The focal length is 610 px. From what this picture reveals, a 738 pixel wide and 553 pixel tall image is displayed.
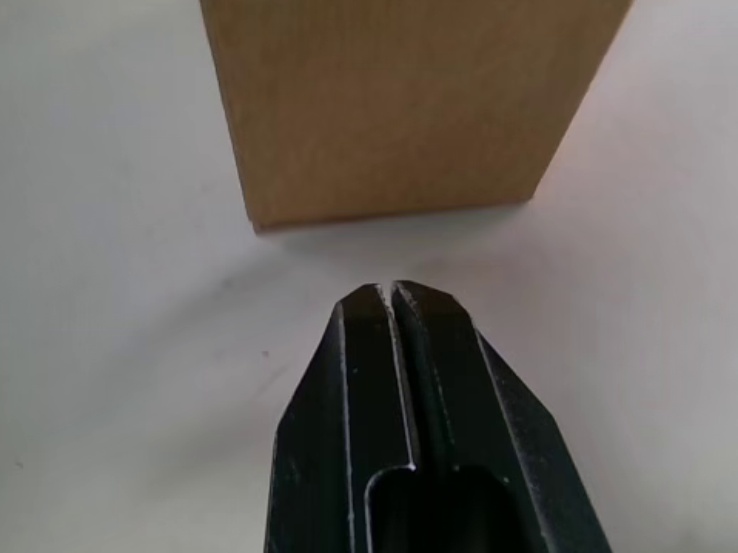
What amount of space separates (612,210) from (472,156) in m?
0.04

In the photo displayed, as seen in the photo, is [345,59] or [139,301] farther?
[139,301]

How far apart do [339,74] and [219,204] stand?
0.06m

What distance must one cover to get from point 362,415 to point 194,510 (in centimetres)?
5.9

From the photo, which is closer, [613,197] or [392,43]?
[392,43]

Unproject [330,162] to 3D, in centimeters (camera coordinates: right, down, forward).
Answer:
(-0.8, -2.2, 11.7)

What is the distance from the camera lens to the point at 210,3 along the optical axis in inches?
3.12

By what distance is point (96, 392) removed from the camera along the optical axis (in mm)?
119

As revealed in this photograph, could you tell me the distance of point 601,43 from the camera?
9.5 centimetres

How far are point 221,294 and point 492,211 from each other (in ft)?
0.20

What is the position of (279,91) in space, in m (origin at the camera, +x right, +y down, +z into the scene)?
(-0.014, -0.030, 0.096)

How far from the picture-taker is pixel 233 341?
123 mm

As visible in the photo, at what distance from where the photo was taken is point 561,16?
89 millimetres

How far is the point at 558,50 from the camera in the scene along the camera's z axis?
0.312 ft

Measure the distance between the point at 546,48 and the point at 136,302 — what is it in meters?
0.09

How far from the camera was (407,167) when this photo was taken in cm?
12.0

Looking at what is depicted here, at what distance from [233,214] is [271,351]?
0.04 metres

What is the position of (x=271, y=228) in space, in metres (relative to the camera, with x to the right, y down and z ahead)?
(-0.022, -0.011, 0.135)

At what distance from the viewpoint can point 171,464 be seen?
11.1 cm

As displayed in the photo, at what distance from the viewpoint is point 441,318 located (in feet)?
0.26

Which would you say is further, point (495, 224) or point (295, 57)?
point (495, 224)
